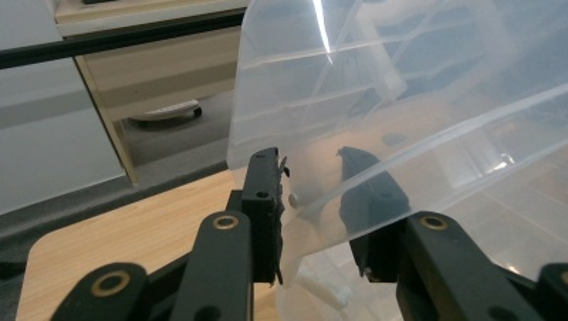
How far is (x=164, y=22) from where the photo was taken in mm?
1148

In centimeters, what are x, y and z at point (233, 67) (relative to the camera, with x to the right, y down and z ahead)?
(-23.1, -42.7, 140.2)

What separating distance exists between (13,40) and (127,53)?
33.9 centimetres

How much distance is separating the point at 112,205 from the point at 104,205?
0.037 meters

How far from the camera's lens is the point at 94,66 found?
1.151m

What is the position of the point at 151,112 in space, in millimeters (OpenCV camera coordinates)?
(-777, -279, 1785)

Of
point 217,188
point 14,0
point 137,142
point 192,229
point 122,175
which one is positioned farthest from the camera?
point 137,142

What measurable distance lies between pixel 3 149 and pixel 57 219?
1.083ft

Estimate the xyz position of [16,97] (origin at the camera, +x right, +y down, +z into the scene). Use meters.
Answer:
(-0.938, -0.222, 1.054)

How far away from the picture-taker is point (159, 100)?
131.9 centimetres

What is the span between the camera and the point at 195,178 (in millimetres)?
1469

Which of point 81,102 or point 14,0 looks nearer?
point 14,0

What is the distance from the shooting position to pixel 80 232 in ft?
1.310

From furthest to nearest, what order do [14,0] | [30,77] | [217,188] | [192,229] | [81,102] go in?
[81,102] > [30,77] > [14,0] > [217,188] > [192,229]

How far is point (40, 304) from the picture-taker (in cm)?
32.1

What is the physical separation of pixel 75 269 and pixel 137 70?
1056 mm

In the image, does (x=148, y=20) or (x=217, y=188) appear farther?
(x=148, y=20)

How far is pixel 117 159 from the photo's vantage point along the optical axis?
133.7cm

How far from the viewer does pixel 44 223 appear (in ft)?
4.037

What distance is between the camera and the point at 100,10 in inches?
42.74

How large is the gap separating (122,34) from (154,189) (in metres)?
0.744

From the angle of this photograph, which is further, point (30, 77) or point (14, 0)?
point (30, 77)

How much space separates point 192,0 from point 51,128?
73.4cm
